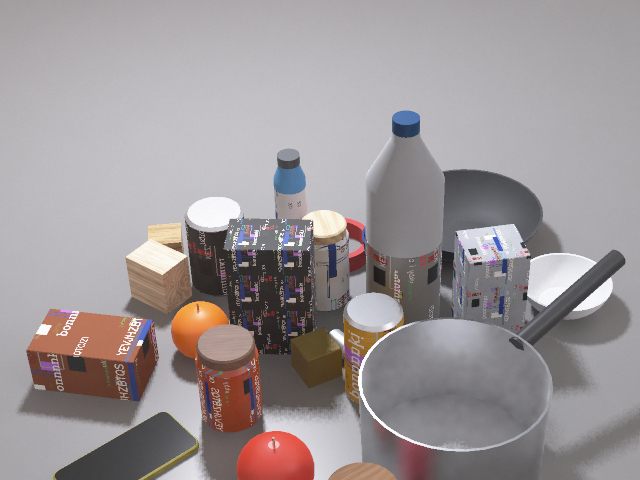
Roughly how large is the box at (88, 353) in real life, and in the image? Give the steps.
Real size ≈ 14.9 cm
Edge pixels: (28, 347), (156, 361)
Apparent size = √((156 - 28)² + (361 - 347)²) = 129 px
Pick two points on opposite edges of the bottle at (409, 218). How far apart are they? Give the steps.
Real size ≈ 8.4 cm
Edge pixels: (366, 218), (442, 218)
Apparent size = 442 - 366 = 76 px
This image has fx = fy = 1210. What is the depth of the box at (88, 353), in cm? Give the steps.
Depth = focal length · real size / apparent size = 1210 · 14.9 / 129 = 139.8 cm
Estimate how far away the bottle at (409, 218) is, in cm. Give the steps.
Depth = focal length · real size / apparent size = 1210 · 8.4 / 76 = 133.7 cm
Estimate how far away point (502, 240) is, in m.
1.406
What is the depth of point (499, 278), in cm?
139.4
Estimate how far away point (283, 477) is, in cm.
121.9
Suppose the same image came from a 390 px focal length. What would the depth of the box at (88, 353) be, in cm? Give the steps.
Depth = focal length · real size / apparent size = 390 · 14.9 / 129 = 45.0 cm
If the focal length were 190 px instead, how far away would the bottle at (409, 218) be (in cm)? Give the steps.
Depth = focal length · real size / apparent size = 190 · 8.4 / 76 = 21.0 cm
